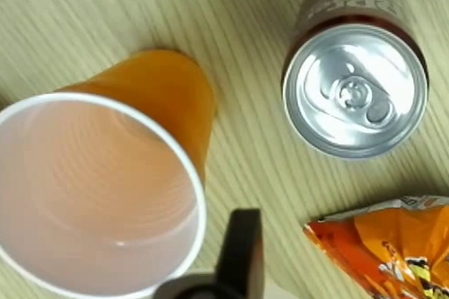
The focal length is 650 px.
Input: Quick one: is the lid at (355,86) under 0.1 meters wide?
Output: Yes
